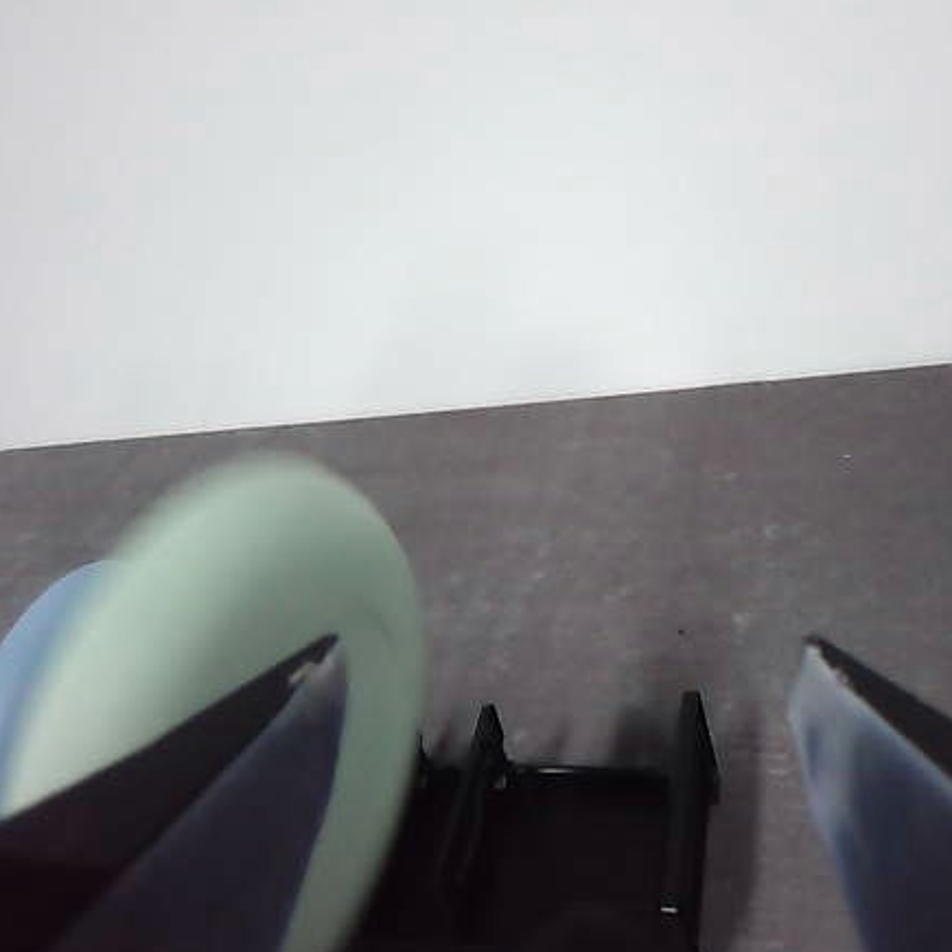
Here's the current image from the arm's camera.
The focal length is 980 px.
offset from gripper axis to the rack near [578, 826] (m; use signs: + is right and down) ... 0.004, 0.304
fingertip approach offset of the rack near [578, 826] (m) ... 0.317
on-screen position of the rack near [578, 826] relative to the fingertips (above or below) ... below
